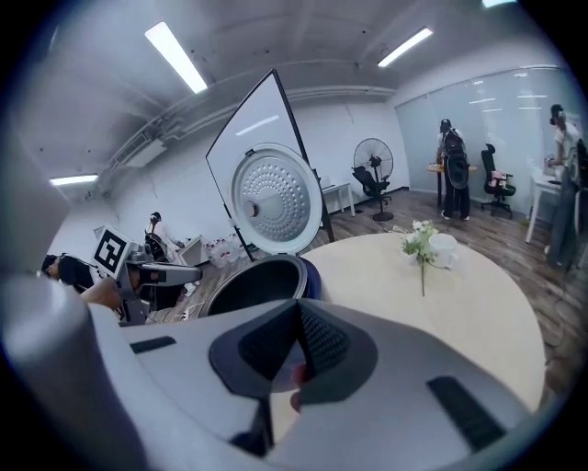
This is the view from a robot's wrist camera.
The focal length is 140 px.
The distance from the camera to the spot at (212, 136) is 2.27 m.
The spot at (273, 218) lies at a distance from the spot at (339, 236) of about 2.09 m.
Out of the spot at (186, 255) and the spot at (301, 153), the one further from the camera is the spot at (186, 255).
As far as I can tell, the spot at (273, 218) is 0.34 m from the camera.
The spot at (339, 236) is at a depth of 2.29 m.
Relative to the camera, the spot at (387, 130) sits at a depth of 2.76 m.
Relative to the camera, the spot at (354, 215) sits at a depth of 2.87 m.
